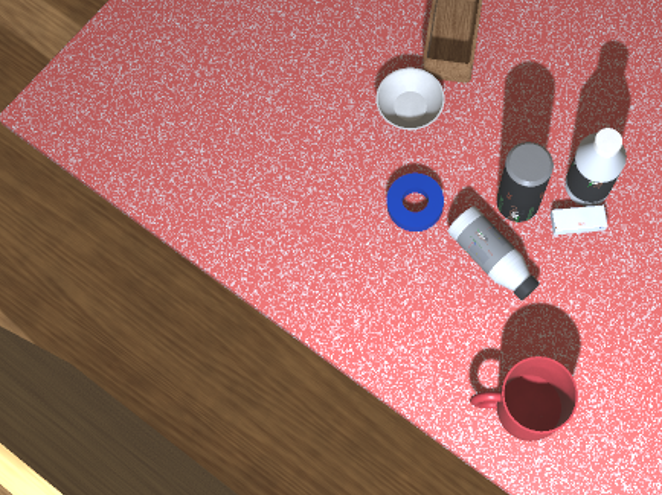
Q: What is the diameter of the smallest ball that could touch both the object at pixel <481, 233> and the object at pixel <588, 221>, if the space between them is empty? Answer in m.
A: approximately 0.05m
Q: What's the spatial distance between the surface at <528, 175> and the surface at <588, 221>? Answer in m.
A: approximately 0.14m
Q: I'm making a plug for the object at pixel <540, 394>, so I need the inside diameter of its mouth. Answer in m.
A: approximately 0.07m
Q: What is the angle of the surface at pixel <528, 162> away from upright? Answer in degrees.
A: approximately 90 degrees
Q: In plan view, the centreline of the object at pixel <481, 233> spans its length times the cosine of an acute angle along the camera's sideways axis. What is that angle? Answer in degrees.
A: approximately 50 degrees
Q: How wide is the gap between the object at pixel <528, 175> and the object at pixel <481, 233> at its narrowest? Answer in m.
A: approximately 0.02m
